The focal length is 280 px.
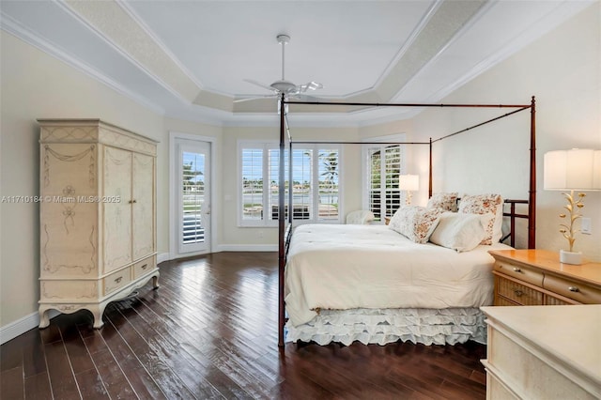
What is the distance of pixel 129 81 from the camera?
3.78m

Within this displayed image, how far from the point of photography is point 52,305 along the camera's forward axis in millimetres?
2666

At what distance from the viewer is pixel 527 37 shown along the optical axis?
8.56ft

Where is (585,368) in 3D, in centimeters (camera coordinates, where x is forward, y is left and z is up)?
(65, -66, -39)

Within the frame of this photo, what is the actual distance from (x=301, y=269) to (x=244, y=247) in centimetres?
392

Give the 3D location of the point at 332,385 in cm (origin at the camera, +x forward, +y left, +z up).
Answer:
(187, -22, -123)

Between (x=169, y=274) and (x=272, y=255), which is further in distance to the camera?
(x=272, y=255)

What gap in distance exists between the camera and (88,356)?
2219 millimetres

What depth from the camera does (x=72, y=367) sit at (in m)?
2.08

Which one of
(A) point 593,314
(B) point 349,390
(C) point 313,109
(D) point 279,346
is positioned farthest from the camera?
(C) point 313,109

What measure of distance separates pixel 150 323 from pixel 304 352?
1588 mm

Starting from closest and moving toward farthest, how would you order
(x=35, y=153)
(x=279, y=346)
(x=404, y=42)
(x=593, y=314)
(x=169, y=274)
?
(x=593, y=314)
(x=279, y=346)
(x=35, y=153)
(x=404, y=42)
(x=169, y=274)

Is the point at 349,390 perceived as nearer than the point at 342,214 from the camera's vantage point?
Yes

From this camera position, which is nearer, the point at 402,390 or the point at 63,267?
the point at 402,390

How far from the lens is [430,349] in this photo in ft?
7.51

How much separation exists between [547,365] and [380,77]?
4340 mm

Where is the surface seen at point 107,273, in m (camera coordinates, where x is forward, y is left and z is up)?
(2.79, 1.92, -0.73)

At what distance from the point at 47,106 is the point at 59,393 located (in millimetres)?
2618

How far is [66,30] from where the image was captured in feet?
8.54

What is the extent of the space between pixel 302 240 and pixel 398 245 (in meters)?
0.94

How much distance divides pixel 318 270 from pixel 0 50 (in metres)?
3.29

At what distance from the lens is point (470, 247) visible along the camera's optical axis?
249 cm

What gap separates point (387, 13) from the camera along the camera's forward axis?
110 inches
